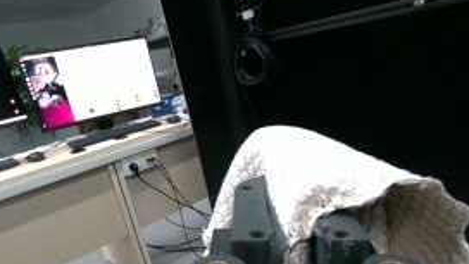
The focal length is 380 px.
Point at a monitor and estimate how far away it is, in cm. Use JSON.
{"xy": [92, 81], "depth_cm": 184.7}
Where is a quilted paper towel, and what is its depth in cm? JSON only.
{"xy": [423, 228], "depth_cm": 12.4}
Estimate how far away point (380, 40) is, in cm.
110.4
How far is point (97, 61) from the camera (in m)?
1.84
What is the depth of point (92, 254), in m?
2.38
